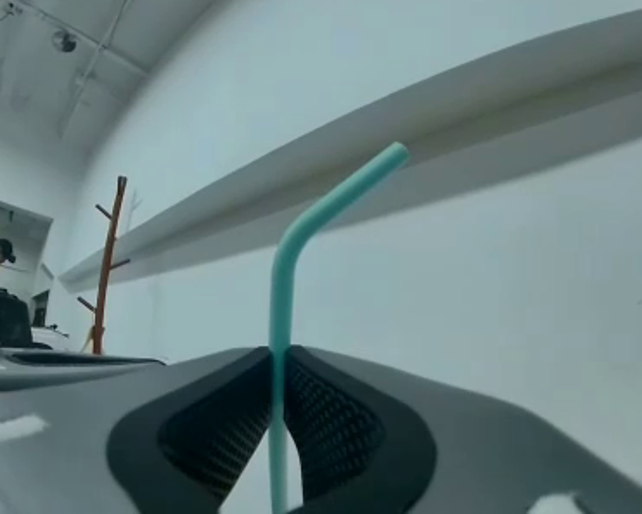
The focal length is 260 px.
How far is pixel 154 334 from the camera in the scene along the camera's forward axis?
903mm

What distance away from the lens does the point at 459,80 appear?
367mm

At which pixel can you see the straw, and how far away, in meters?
(281, 301), 0.104 meters

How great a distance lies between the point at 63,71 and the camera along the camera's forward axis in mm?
1336

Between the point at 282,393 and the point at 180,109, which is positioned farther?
the point at 180,109

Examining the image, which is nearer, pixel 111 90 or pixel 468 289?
pixel 468 289

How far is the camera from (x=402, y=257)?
0.50 m

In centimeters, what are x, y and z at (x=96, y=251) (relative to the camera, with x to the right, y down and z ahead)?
(-120.2, 0.8, 110.9)

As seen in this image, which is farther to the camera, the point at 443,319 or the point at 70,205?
the point at 70,205

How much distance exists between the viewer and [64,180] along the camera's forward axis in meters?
2.06

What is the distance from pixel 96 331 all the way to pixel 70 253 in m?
1.62

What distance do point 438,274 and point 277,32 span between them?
0.81 m

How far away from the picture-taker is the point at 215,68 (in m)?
0.79

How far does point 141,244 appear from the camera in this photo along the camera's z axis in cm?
103.7

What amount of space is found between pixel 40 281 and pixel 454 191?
15.161ft

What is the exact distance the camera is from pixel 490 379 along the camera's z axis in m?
0.39

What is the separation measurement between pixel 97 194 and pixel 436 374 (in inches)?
82.71

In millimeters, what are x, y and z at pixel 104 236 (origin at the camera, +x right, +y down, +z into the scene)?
(-1098, -76, 1066)
